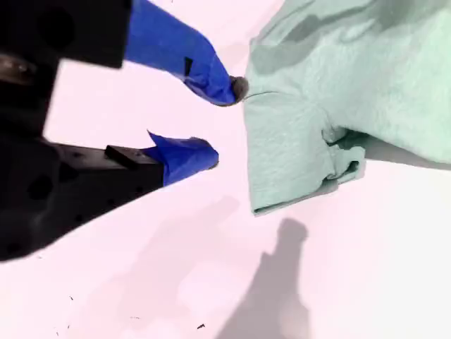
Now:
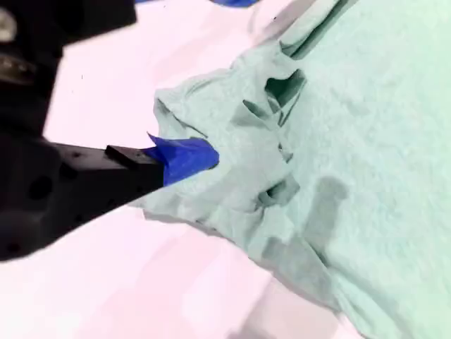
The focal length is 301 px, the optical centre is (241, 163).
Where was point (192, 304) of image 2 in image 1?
[245, 227]
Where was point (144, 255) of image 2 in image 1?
[203, 176]
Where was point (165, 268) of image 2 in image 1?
[222, 190]
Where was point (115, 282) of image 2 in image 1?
[166, 197]
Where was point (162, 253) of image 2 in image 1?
[223, 176]
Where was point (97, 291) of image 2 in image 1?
[145, 203]
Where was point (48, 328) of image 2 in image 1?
[86, 231]
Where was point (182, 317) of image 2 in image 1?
[229, 237]
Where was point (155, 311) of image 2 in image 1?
[201, 228]
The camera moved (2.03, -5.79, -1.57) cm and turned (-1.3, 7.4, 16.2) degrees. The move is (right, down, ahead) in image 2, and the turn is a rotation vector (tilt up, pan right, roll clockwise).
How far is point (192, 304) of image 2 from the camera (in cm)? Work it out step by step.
Match in image 1: (245, 227)
Lens distortion: too large to triangulate
Depth ≈ 18.8 cm
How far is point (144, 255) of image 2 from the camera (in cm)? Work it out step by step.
Match in image 1: (203, 176)
Lens distortion: too large to triangulate
Depth ≈ 22.5 cm
